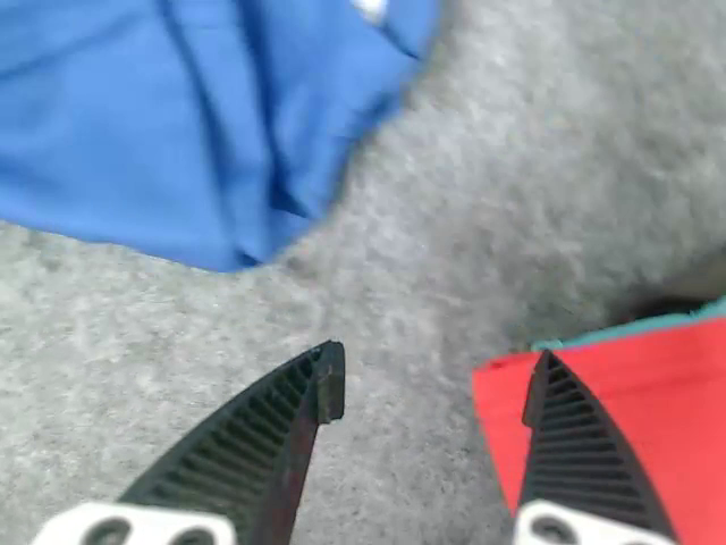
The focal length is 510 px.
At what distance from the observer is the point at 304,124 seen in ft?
0.548

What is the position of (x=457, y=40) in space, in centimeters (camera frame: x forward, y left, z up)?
(17.2, -3.3, 7.5)

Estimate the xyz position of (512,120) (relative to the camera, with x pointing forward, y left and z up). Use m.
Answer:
(0.179, -0.053, 0.051)

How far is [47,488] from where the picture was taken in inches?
7.88

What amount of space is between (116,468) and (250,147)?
0.134m

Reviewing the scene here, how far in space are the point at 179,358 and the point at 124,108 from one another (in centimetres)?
8.9

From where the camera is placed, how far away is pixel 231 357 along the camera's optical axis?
0.192 meters

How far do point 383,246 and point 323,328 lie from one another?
1.49 inches

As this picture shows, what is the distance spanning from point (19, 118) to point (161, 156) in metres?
0.047

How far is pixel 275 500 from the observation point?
88 mm

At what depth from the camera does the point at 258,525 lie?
0.257 ft

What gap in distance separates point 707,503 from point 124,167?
0.211 m

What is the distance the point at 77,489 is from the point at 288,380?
0.463 ft

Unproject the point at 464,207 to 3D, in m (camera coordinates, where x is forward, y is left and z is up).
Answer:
(0.185, -0.038, 0.021)

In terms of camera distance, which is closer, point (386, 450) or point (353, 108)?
point (353, 108)

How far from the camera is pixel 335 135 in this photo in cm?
16.5

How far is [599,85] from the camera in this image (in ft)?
0.585

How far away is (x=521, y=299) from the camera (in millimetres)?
194

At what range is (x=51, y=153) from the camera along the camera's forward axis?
0.169 metres
